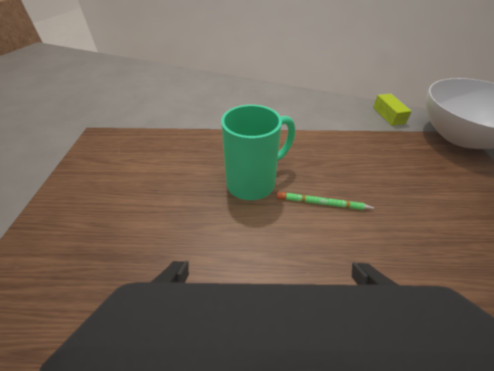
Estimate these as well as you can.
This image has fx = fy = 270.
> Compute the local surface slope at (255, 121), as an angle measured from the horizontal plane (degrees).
90
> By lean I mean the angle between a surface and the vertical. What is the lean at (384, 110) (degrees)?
0
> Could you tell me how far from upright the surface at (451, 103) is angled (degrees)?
41
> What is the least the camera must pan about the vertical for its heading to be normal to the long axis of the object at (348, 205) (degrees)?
10
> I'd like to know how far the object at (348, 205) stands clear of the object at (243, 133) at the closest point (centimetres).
1
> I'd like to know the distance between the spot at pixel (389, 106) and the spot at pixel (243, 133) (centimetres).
29
